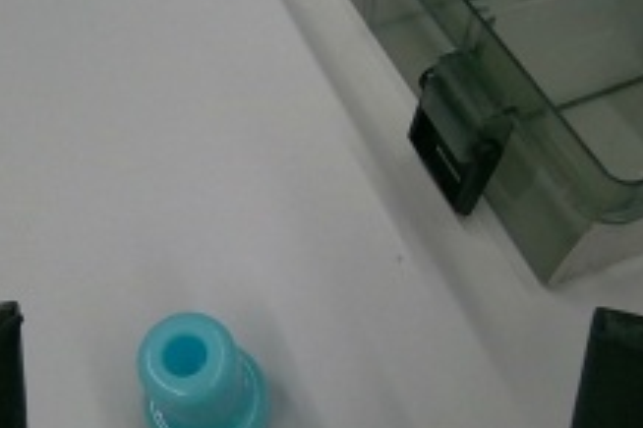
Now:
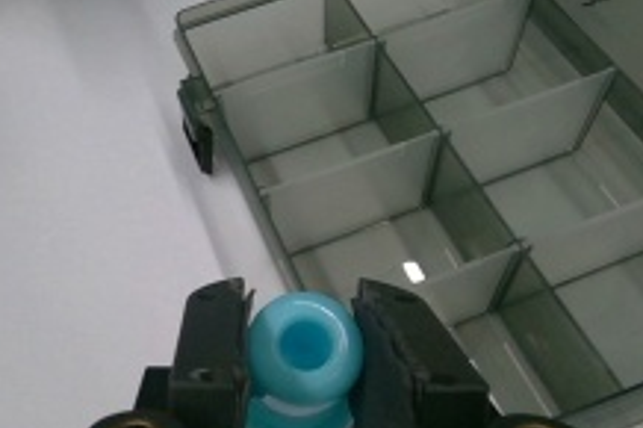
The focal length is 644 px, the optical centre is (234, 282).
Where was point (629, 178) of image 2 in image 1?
out of view
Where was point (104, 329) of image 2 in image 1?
[159, 107]
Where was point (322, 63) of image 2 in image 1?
out of view
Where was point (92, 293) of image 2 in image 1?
[141, 70]
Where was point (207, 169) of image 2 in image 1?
out of view
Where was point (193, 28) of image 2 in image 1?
out of view
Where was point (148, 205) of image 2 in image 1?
out of view
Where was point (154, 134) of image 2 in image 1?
out of view
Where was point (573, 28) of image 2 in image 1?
out of view
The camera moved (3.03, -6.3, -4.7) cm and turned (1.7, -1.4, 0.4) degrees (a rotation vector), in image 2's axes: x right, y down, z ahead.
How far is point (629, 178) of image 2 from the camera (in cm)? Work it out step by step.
Same point in image 1: out of view, so can't triangulate
Depth ~ 23.8 cm
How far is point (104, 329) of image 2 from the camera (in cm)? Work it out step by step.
Same point in image 1: (159, 107)
Lens distortion: small
Corrected for the turn = (159, 107) rotated by (-1.7, 1.4, -0.4) degrees = (174, 128)
Shift in y = 128 - 329 = -201 px
Pixels from centre = 128 - 282 = -154 px
Depth = (focal length * move down - pixels from centre * move ahead) / shift = (644 * (-6.3) - (-154) * (-4.7)) / (-201) = (-4057.2 - 723.8) / (-201) = -4781 / (-201) = 23.8 cm
